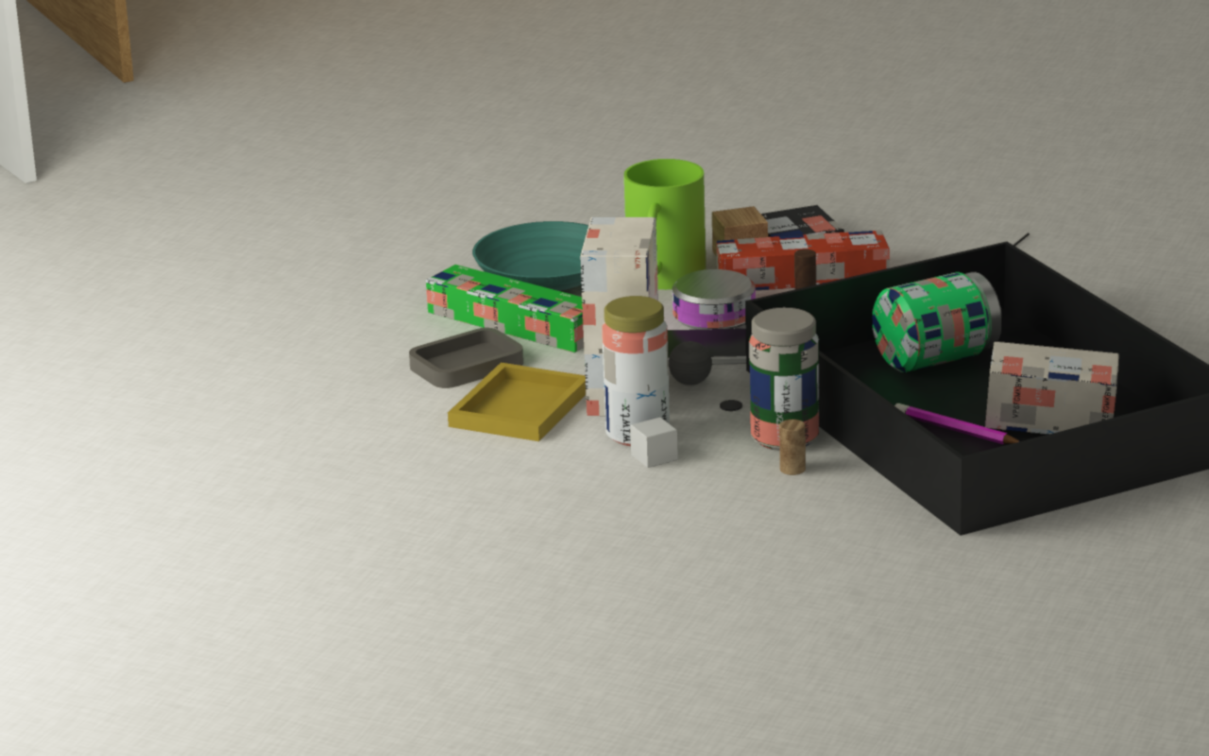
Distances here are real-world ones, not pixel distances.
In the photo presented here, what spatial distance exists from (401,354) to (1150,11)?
1.353 metres

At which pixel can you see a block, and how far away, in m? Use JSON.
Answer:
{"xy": [654, 442], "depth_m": 2.894}

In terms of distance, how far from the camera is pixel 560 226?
3367 mm

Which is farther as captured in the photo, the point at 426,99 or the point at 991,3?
the point at 991,3

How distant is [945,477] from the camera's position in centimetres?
276.2

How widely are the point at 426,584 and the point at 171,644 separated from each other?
229 mm

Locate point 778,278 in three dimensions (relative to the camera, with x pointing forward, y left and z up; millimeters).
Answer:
(3263, -181, 104)

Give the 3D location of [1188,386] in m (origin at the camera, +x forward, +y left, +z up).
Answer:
(2.917, -0.544, -0.007)

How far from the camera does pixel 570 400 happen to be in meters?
3.015

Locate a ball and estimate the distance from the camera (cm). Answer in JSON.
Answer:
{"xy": [689, 363], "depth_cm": 303.6}

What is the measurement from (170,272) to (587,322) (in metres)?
0.606

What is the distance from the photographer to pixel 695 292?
318.1 centimetres

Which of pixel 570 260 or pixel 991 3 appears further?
pixel 991 3

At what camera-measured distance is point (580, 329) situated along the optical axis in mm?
3138

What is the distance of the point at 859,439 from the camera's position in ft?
9.503

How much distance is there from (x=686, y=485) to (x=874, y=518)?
18.3 cm

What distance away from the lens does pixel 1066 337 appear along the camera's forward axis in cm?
309.7

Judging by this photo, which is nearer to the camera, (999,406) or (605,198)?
(999,406)

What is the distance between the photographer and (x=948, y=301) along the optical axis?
119.49 inches
